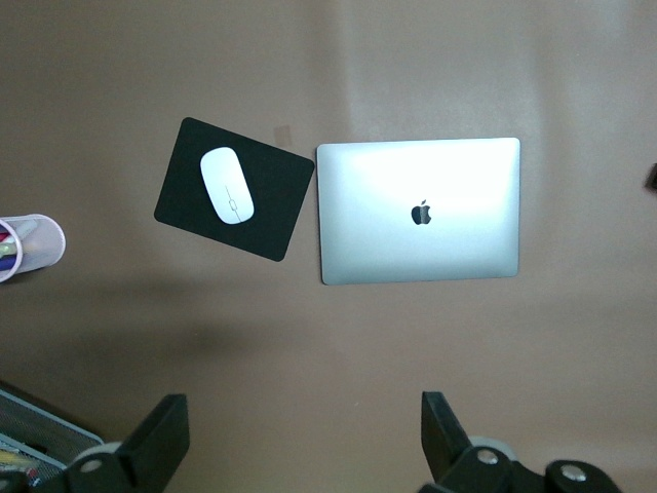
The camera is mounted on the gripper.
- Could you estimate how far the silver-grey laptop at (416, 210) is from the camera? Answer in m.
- 0.597 meters
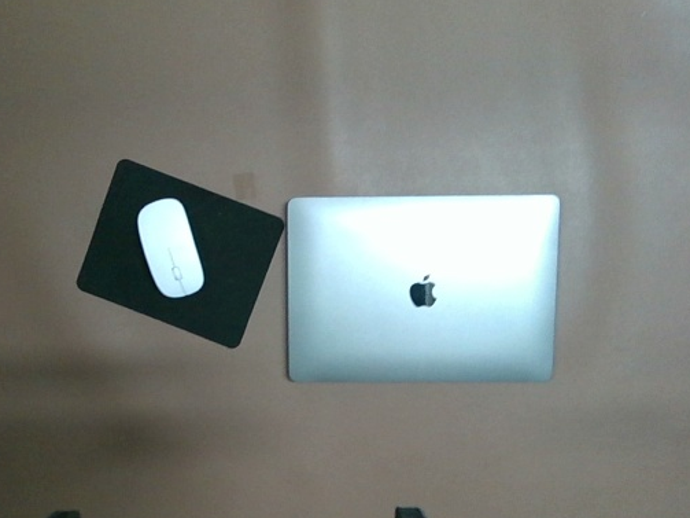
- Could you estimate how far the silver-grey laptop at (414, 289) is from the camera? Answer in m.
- 0.602 meters
